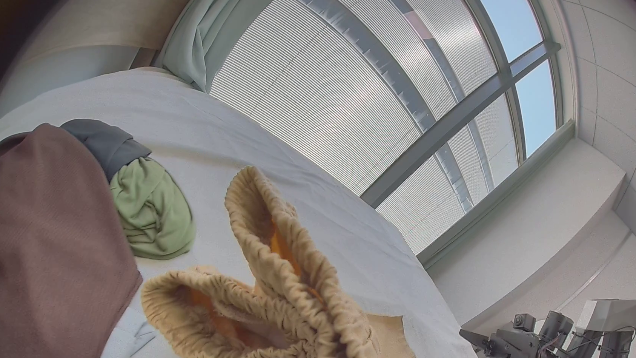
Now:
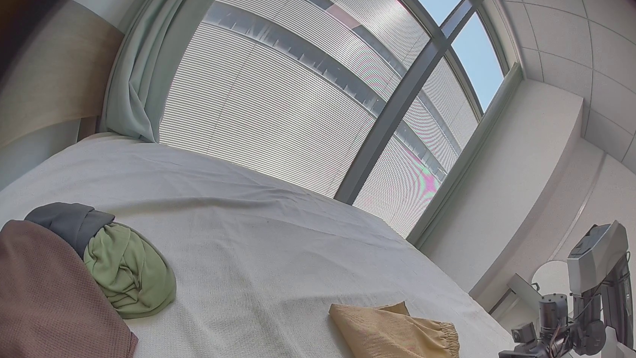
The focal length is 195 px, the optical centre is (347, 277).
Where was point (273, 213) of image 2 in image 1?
[301, 195]
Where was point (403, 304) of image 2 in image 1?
[400, 318]
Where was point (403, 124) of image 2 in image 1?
[446, 146]
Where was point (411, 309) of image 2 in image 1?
[406, 326]
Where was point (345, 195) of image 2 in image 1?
[371, 198]
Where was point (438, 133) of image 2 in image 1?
[477, 165]
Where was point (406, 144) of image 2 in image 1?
[443, 166]
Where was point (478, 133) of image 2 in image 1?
[515, 176]
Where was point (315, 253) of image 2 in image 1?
[332, 245]
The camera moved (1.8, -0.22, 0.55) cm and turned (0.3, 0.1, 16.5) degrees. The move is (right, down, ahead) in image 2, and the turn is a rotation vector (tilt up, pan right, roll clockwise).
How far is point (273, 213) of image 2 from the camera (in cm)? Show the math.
Match in image 1: (301, 195)
Lens distortion: small
With the camera's turn undone = (301, 195) rotated by (-0.3, -0.1, -16.5) degrees = (280, 213)
Shift in x = 280 - 273 = 7 px, too small to triangulate
Depth ≈ 52.7 cm
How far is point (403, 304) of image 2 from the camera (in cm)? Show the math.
Match in image 1: (400, 318)
Lens distortion: small
With the camera's turn undone = (400, 318) rotated by (-0.3, -0.1, -16.5) degrees = (409, 302)
Shift in x = 409 - 403 = 6 px, too small to triangulate
Depth ≈ 41.8 cm
